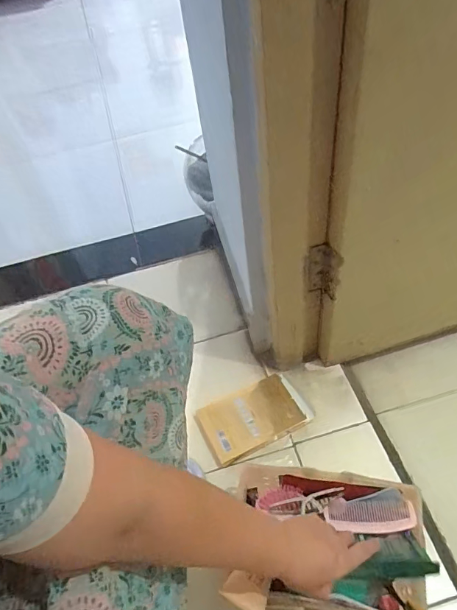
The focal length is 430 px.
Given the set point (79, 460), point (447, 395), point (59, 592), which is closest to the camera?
point (79, 460)

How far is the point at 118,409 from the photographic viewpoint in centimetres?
36.7

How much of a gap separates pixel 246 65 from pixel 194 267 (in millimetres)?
540

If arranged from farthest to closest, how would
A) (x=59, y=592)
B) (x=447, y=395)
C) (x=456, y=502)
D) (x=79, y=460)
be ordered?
(x=447, y=395) → (x=456, y=502) → (x=59, y=592) → (x=79, y=460)

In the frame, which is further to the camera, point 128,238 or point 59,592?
point 128,238

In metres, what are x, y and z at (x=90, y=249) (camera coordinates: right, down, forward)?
(-0.385, -0.144, 1.240)

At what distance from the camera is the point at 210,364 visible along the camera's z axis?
933 mm

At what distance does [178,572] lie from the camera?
403 mm

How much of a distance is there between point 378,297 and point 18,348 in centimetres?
59.8

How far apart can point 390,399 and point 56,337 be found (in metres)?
0.70

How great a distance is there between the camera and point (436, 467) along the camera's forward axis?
0.75 meters

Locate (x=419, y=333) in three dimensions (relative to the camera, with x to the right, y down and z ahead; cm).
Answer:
(39.7, 6.5, 86.5)

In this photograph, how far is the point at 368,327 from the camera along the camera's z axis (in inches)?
31.84

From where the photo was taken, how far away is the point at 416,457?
2.510 feet

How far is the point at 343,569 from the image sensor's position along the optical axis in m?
0.44

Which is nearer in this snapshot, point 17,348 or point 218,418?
point 17,348

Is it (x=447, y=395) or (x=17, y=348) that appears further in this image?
(x=447, y=395)

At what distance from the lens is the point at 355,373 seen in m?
0.89

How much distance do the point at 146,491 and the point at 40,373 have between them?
0.14 metres

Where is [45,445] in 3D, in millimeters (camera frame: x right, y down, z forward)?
(-108, 85, 247)

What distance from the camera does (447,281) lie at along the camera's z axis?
2.451 ft

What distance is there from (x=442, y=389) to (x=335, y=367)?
222mm

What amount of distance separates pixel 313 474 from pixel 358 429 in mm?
217
